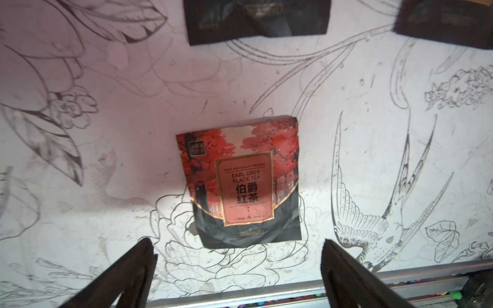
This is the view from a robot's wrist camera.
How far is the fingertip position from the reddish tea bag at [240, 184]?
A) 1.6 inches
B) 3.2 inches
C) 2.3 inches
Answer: A
